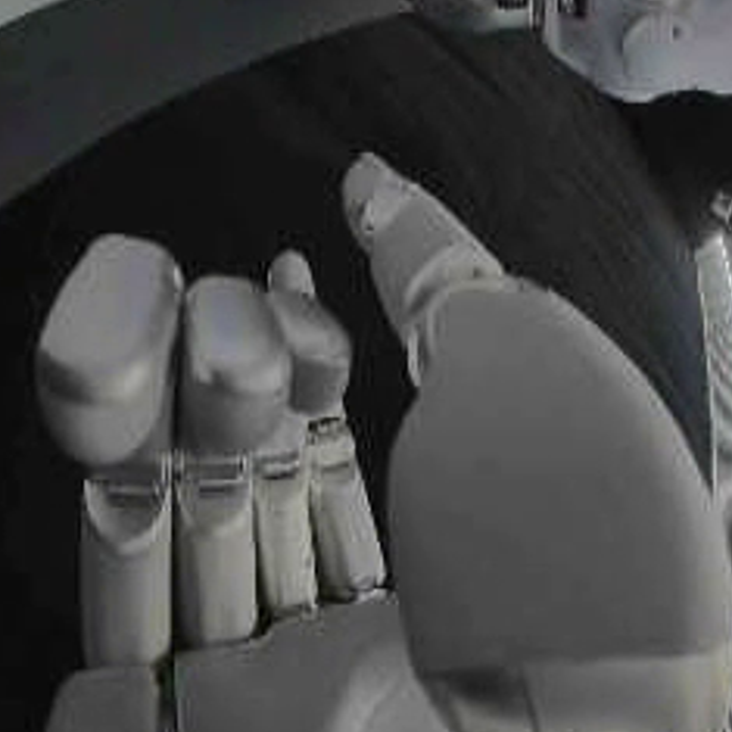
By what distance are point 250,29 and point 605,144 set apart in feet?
6.650

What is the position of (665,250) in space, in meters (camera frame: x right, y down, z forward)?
(1.603, -0.493, 1.879)

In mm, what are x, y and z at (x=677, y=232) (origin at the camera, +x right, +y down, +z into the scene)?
(1919, -659, 2111)

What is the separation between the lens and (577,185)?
1476mm

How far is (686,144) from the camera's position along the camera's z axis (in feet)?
6.778

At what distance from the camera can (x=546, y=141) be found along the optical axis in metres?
1.427

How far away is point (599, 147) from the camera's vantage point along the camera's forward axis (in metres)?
1.697

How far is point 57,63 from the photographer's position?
0.576 ft

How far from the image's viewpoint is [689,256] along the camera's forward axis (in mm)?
2146

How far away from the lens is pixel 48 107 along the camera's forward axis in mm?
192

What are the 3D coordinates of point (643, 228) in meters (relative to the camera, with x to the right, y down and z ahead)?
(1.366, -0.540, 1.759)

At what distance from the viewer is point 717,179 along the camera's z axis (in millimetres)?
2099

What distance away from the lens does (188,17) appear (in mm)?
239
